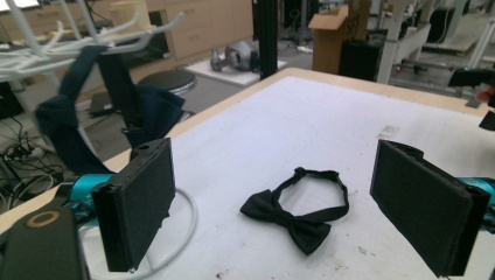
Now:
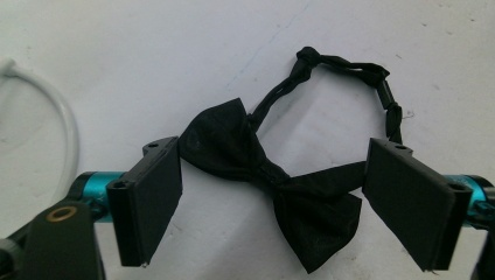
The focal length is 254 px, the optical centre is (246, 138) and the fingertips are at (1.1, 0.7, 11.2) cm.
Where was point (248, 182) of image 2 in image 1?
[275, 222]
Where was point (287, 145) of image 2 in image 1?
[294, 208]
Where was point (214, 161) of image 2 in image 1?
[257, 212]
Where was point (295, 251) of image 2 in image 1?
[300, 247]
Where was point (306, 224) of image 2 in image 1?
[304, 234]
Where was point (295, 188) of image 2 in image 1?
[297, 218]
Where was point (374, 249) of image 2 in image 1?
[343, 250]
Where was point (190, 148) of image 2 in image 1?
[246, 208]
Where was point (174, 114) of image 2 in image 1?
[238, 198]
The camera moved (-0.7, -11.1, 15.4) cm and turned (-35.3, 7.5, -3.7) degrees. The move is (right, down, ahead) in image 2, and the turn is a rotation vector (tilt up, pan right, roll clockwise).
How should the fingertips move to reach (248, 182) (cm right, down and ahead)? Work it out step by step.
In image 1: (275, 222)
Lens distortion: small
Corrected for the turn = (275, 222) rotated by (35.3, -7.5, 3.7) degrees = (240, 61)
Shift in y = 61 − 182 = -121 px
Pixels from centre = 61 − 138 = -77 px
Depth = (focal length × move down − pixels from centre × move ahead) / shift = (254 × (-11.1) − (-77) × 15.4) / (-121) = (-2819.4 − (-1185.8)) / (-121) = -1633.6 / (-121) = 13.5 cm
Right of the camera = (x − centre x) × depth / focal length = (248 − 246) × 13.5 / 254 = 0.1 cm
Down from the camera = (y − centre y) × depth / focal length = (182 − 138) × 13.5 / 254 = 2.3 cm
Offset = (right, down, depth) − fingertips = (0.1, 2.3, 13.5) − (1.1, 0.7, 11.2) = (-1.0, 1.6, 2.3) cm
Would closing now pinch that exact spot? no
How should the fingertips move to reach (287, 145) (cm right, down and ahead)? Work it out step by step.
In image 1: (294, 208)
Lens distortion: small
Corrected for the turn = (294, 208) rotated by (35.3, -7.5, 3.7) degrees = (260, 48)
Shift in y = 48 − 145 = -97 px
Pixels from centre = 48 − 138 = -90 px
Depth = (focal length × move down − pixels from centre × move ahead) / shift = (254 × (-11.1) − (-90) × 15.4) / (-97) = (-2819.4 − (-1386)) / (-97) = -1433.4 / (-97) = 14.8 cm
Right of the camera = (x − centre x) × depth / focal length = (287 − 246) × 14.8 / 254 = 2.4 cm
Down from the camera = (y − centre y) × depth / focal length = (145 − 138) × 14.8 / 254 = 0.4 cm
Offset = (right, down, depth) − fingertips = (2.4, 0.4, 14.8) − (1.1, 0.7, 11.2) = (1.3, -0.3, 3.6) cm
Would closing now pinch that exact spot? no
